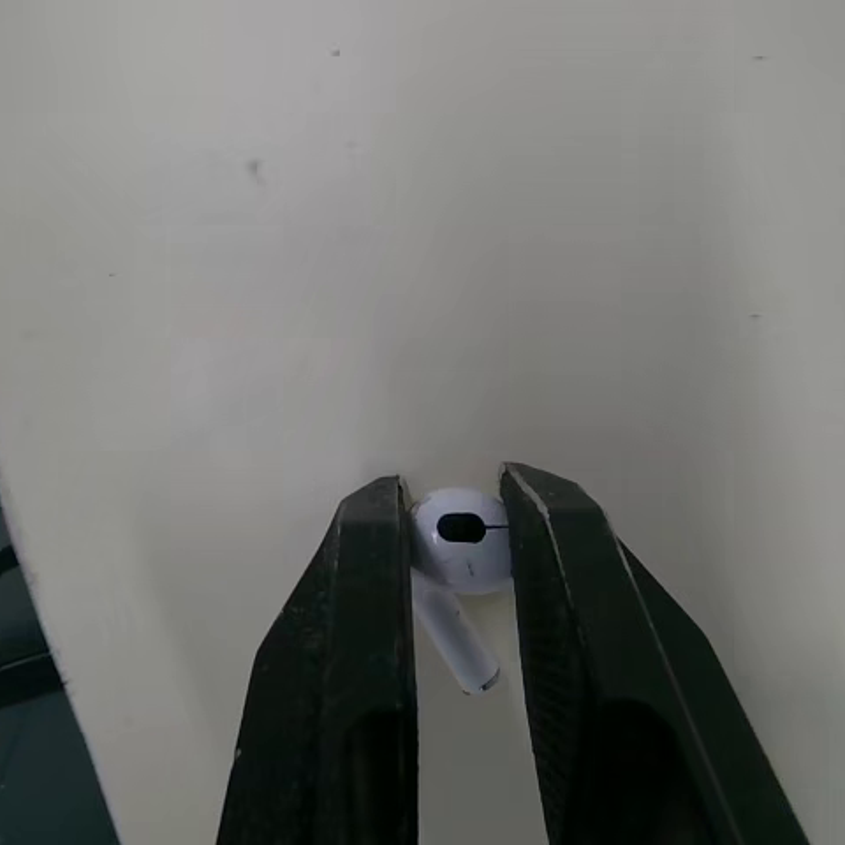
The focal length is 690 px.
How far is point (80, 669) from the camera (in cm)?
10.7
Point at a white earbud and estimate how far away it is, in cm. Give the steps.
Pixel: (460, 523)
Opposite edges: (462, 488), (462, 687)
Size in the image = 687 − 488 = 199 px
Actual size ≈ 3.0 cm
Distance from the camera = focal length × actual size / size in the image = 690 × 3.0 / 199 = 10.4 cm
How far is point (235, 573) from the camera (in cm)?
10.6
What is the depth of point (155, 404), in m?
0.10
